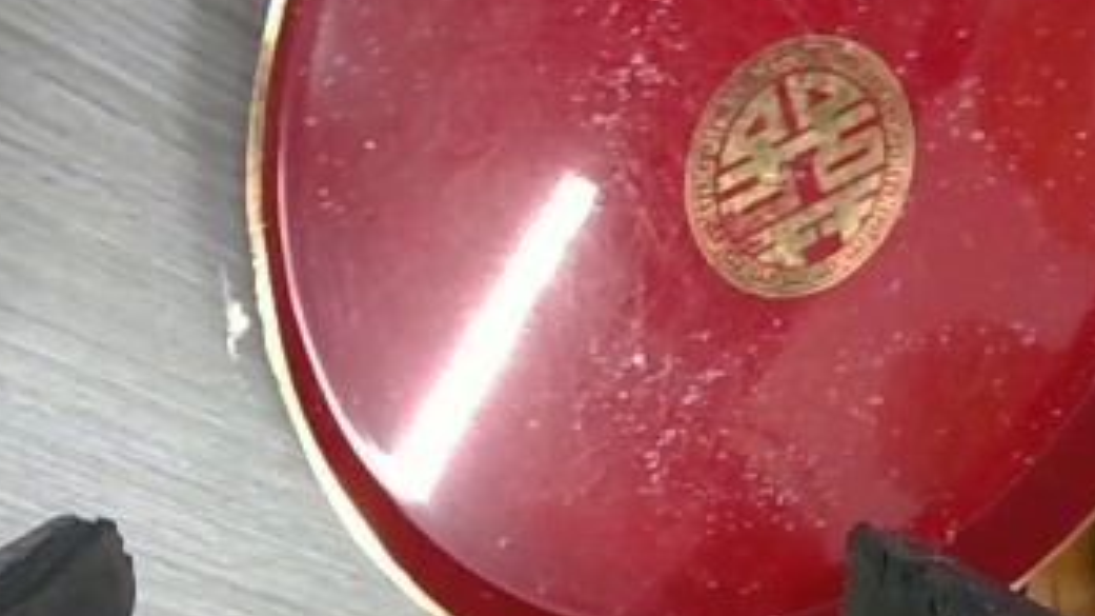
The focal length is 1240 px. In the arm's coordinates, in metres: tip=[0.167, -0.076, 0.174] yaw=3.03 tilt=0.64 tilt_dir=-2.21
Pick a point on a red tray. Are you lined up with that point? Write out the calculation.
Red tray: at (781, 58)
Spot straight below the gripper: (264, 299)
Error right in the image ≈ 0.140 m
Error up in the image ≈ 0.048 m
Image right, in the arm's axes = (cos(yaw), sin(yaw)) = (cos(3.03), sin(3.03)) = (-0.994, 0.111)
Image up, in the arm's axes = (-sin(yaw), cos(yaw)) = (-0.111, -0.994)
Move = error right × image right + error up × image up = 0.140 × (-0.994, 0.111) + 0.048 × (-0.111, -0.994) = (-0.144, -0.032) m
Goal = tip + move = (0.167, -0.076) + (-0.144, -0.032) = (0.023, -0.108) m
Length of the move = √((-0.144)² + (-0.032)²) = 0.148 m
Lined up (within 0.02 m)? 0.148 ≥ 0.02, so no
